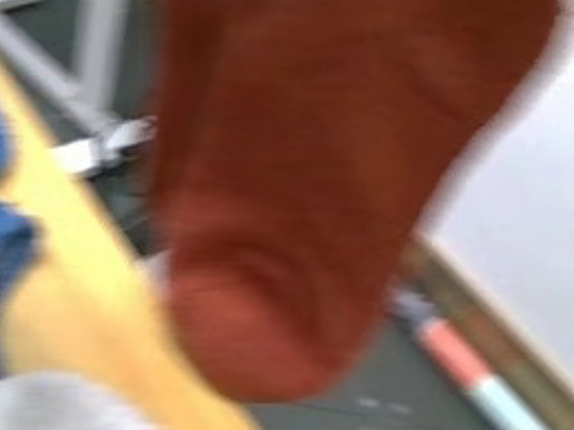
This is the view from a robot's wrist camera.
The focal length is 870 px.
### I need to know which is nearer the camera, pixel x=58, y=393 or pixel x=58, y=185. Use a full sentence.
Between pixel x=58, y=393 and pixel x=58, y=185, the lens is nearest to pixel x=58, y=393.

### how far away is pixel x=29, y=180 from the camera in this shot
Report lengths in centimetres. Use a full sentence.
The range from the camera to pixel x=29, y=180 is 36.7cm.

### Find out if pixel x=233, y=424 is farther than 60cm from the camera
no

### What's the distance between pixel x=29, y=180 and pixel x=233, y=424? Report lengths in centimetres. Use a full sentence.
Between pixel x=29, y=180 and pixel x=233, y=424, the distance is 14.0cm.

